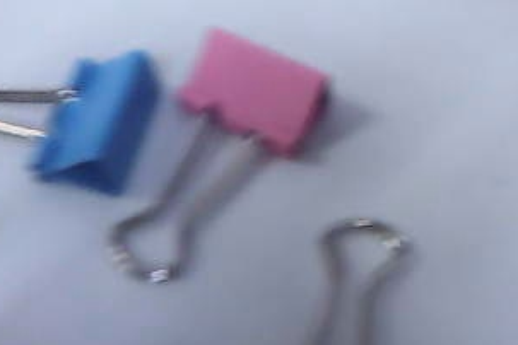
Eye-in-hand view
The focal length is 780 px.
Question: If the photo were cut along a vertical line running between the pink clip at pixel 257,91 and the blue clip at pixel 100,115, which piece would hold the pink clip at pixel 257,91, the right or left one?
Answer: Right.

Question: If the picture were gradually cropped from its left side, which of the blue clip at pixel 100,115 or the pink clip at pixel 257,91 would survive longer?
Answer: The pink clip.

